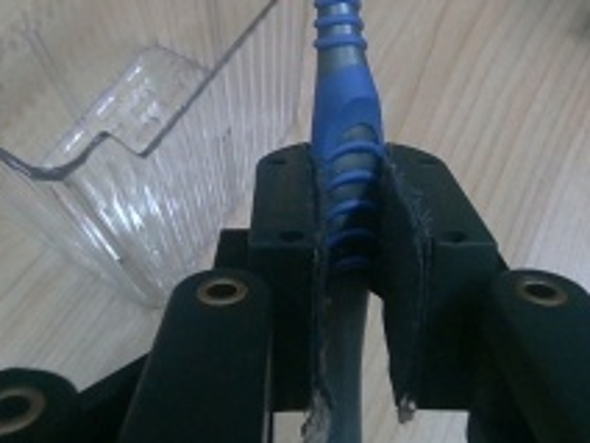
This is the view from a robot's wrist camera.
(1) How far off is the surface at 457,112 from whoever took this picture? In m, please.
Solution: 0.253 m
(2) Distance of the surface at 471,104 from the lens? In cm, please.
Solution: 25.4 cm
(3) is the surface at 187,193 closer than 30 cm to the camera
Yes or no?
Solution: yes
